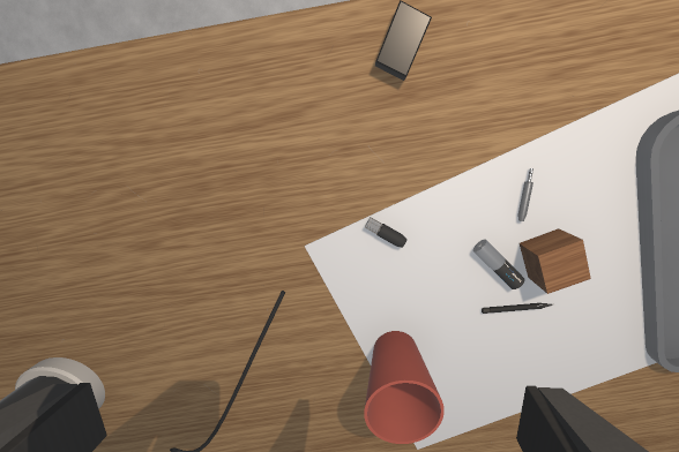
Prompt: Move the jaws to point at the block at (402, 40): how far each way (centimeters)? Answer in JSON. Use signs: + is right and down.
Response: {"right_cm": 3.9, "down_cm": -14.1}

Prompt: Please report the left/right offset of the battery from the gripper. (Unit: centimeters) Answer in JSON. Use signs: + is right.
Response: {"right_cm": 14.9}

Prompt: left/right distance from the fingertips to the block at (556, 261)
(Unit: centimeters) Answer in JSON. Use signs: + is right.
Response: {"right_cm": 19.4}

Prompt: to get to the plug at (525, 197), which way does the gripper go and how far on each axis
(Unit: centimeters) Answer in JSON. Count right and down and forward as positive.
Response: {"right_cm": 17.1, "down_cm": -0.4, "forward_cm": 29.0}

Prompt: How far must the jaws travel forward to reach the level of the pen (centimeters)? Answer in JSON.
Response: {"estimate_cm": 29.1}

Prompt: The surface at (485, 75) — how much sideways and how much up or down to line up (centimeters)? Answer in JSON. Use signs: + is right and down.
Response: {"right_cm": 12.0, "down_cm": -11.8}

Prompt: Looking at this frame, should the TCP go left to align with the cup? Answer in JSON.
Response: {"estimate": false}

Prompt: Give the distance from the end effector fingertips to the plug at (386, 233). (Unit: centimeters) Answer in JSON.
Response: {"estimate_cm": 28.3}

